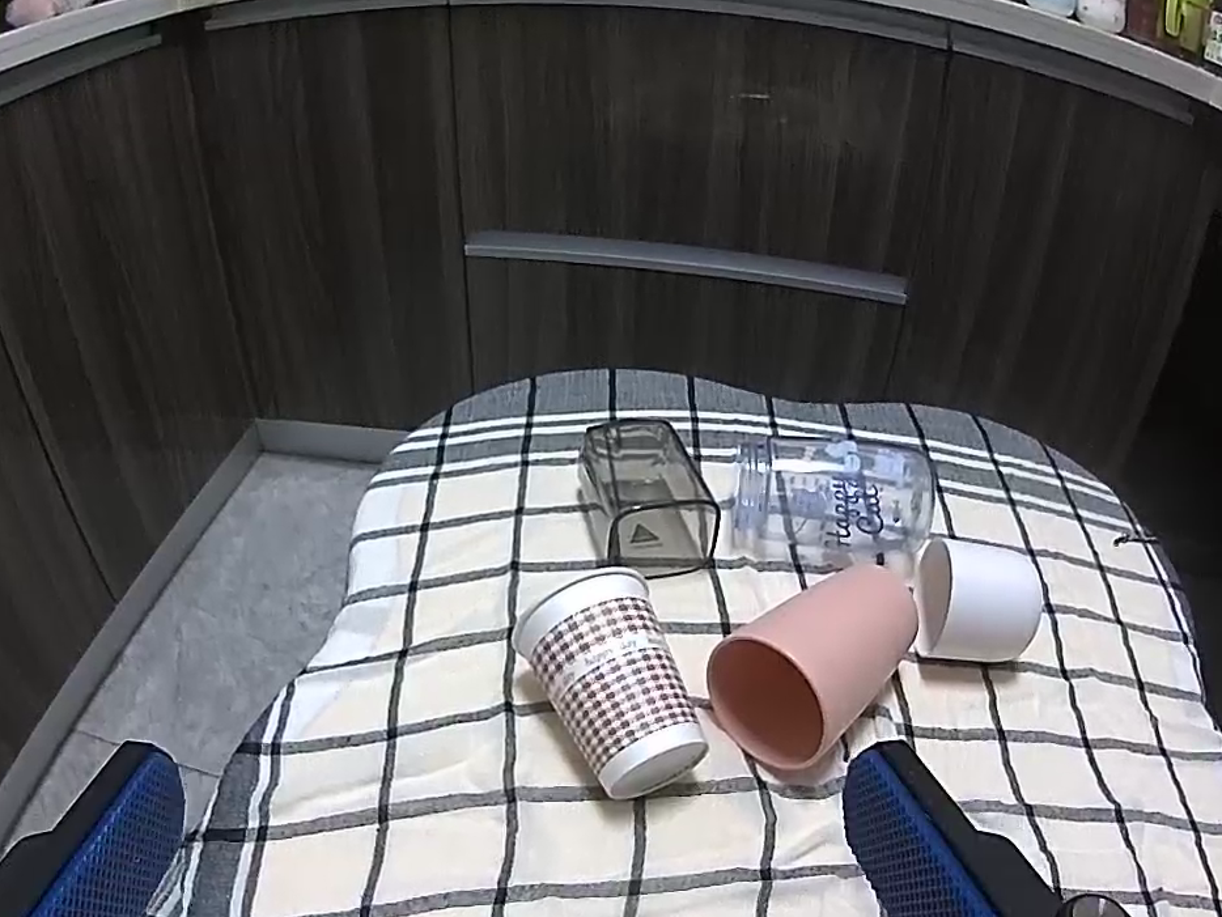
<question>To get the pink cup at (x=772, y=697) over to the white cup at (x=976, y=598), would it have to go right or left in the image?</question>
<answer>right</answer>
<question>Moving the patterned paper cup at (x=590, y=639) toward the white cup at (x=976, y=598): is that a move to the left or to the right in this view?</question>
<answer>right</answer>
<question>Is the patterned paper cup at (x=590, y=639) too wide for gripper fingers that max out at 13 cm?</question>
<answer>no</answer>
